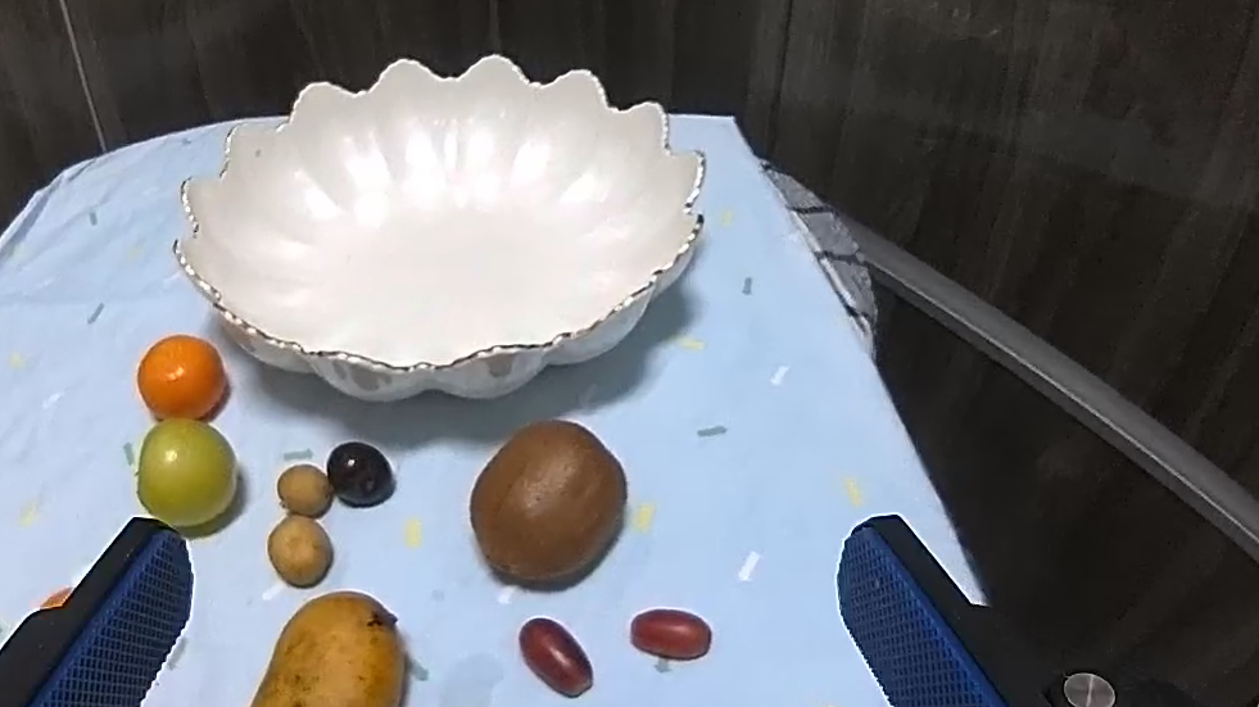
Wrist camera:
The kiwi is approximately 6.3 cm in width.
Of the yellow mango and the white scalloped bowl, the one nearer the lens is the yellow mango.
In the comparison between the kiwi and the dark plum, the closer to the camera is the kiwi.
